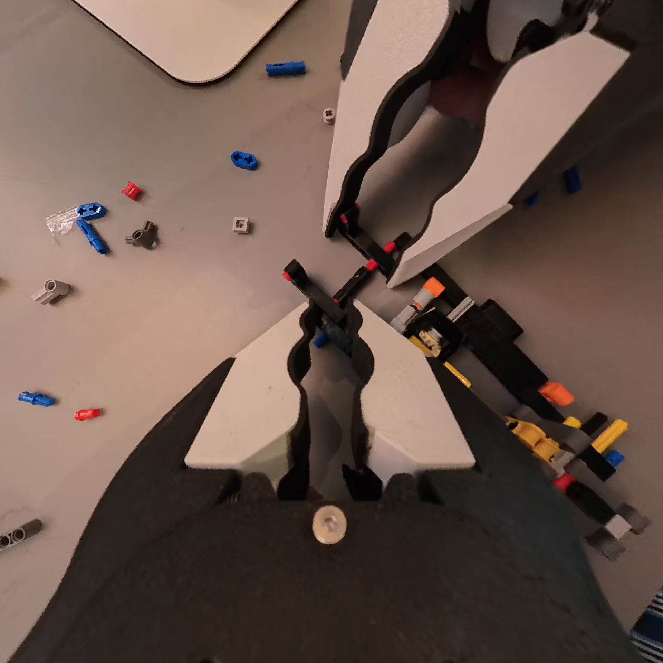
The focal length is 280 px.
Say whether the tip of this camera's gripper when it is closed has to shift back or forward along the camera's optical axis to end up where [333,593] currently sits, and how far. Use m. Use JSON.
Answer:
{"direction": "back", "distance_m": 0.110}

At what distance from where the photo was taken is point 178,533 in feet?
0.16

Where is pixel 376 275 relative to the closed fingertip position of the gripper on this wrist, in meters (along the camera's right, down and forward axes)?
(0.025, -0.016, 0.004)

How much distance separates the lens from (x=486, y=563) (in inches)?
1.76

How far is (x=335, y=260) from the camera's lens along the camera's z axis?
0.519 feet

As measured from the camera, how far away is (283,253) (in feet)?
0.53

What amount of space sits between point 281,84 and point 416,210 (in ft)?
0.38

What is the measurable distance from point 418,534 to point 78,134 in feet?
0.88

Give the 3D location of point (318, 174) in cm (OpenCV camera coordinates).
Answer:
(-0.8, -9.3, 16.5)

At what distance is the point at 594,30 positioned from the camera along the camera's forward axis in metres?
0.07

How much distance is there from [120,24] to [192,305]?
19.1cm

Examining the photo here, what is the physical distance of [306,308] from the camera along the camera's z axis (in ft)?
0.40

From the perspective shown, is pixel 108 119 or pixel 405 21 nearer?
pixel 405 21

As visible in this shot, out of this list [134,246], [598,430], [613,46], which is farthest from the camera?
[134,246]

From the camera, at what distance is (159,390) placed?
0.15 m

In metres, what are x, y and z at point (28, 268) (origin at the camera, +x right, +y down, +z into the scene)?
(-0.181, -0.038, 0.166)

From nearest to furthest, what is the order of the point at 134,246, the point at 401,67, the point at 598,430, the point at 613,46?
the point at 613,46
the point at 401,67
the point at 598,430
the point at 134,246

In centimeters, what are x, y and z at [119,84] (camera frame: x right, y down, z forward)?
(-13.5, -15.8, 17.7)

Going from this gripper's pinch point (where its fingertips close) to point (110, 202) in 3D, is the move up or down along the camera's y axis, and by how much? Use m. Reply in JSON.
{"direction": "up", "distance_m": 0.063}

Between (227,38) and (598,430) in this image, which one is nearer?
(598,430)

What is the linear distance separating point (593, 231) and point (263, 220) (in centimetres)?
18.4

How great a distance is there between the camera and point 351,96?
0.11 m

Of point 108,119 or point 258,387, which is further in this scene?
point 108,119

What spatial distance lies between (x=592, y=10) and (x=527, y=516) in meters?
0.13

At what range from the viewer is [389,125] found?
0.387 ft

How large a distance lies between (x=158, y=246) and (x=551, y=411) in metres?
0.23

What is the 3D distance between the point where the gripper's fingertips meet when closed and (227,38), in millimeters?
181
